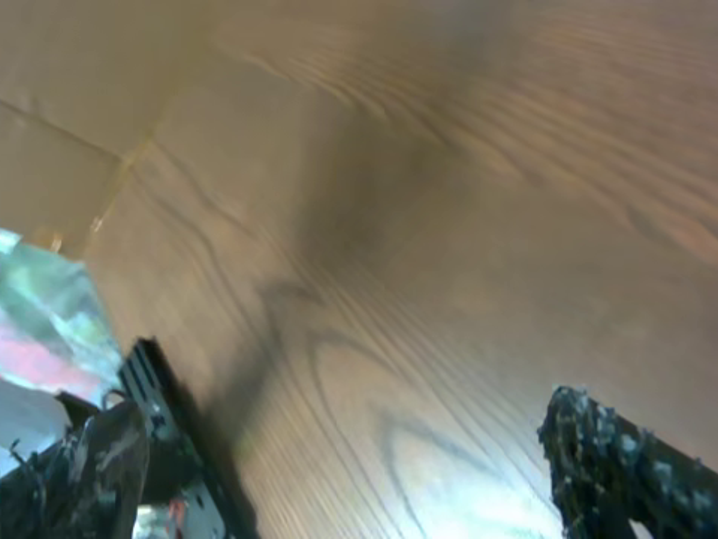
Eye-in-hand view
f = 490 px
- I'm wondering how far the spot at pixel column 645, row 204 is from the spot at pixel column 195, row 372. Give it in m.
- 0.469 meters.
- I'd like to know the distance between the spot at pixel column 618, row 135 and the spot at pixel column 280, row 297. Give it in m.
- 0.330 meters.
- Looking at this photo, what's the depth of the spot at pixel column 669, row 134 in m?
- 0.325 meters.
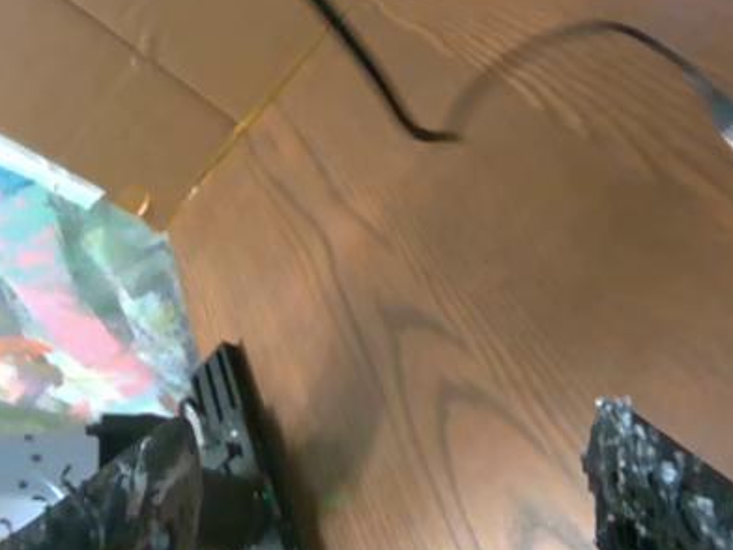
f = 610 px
- I'm wondering how far the spot at pixel column 94, row 543 is from the spot at pixel column 159, row 57. Give it in m.
- 0.852 meters.
- I'd like to know the distance between the spot at pixel column 494, row 131 and the spot at pixel column 352, row 401. Give it in m.
- 0.270 meters.
- Looking at this photo, what's the depth of the spot at pixel column 730, row 242 in m?
- 0.363 meters.
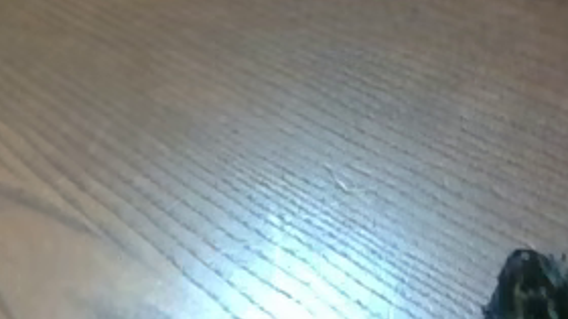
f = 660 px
- I'm wondering how far the spot at pixel column 552, row 108 is from the spot at pixel column 72, row 129. Give it in m.
- 0.197 meters.
- I'd like to know the distance between the spot at pixel column 41, row 31 and the spot at pixel column 272, row 124. Give it in m.
- 0.128 meters.
- Looking at this photo, what's the depth of the spot at pixel column 185, row 15 in m?
- 0.276 meters.
